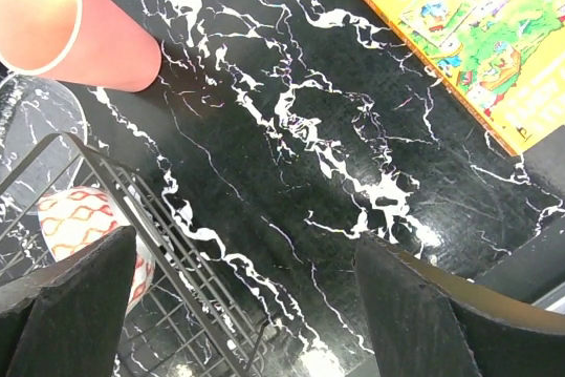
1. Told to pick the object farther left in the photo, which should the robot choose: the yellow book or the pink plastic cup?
The pink plastic cup.
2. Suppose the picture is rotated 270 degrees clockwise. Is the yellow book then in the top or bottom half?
Top.
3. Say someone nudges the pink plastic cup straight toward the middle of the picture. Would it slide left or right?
Right.
